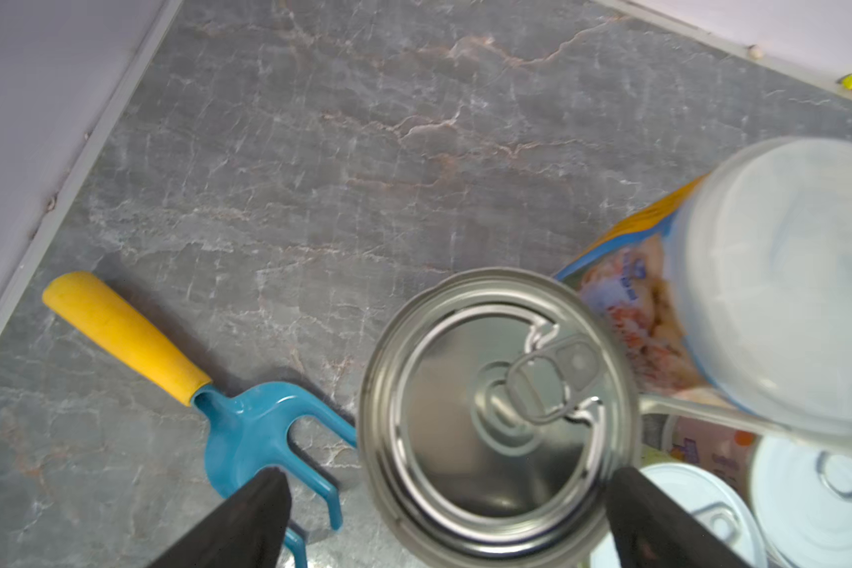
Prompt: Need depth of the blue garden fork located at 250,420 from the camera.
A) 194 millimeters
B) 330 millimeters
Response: A

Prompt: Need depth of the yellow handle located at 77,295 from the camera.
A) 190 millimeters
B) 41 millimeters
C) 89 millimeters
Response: A

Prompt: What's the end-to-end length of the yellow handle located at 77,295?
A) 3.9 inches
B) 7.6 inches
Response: A

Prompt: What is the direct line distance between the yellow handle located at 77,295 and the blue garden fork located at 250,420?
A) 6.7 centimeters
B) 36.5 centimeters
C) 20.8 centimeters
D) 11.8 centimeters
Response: D

